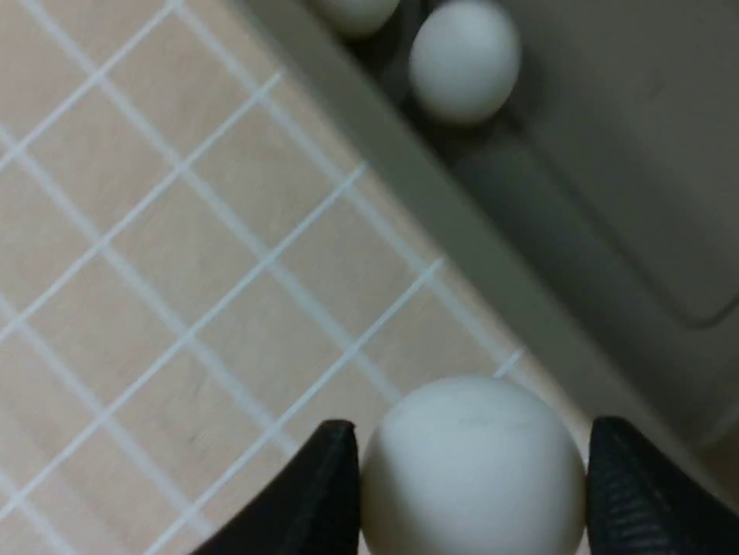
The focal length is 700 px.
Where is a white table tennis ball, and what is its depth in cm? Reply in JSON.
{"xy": [473, 467], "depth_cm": 10.0}
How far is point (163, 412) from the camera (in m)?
0.264
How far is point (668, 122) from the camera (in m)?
0.287
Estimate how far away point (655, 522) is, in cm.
8.4
